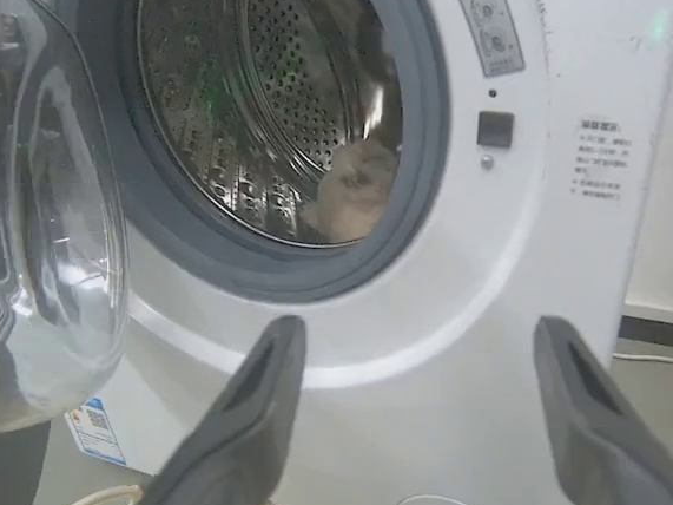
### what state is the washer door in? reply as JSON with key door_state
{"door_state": "open"}

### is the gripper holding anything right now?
no, nothing between the fingers

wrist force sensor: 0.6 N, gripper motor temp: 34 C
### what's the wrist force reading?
The wrist force sensor reads 0.6 N.

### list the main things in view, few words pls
front-load washer, glass door, fluffy pale item, gripper fingers

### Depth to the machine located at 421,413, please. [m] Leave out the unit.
0.475

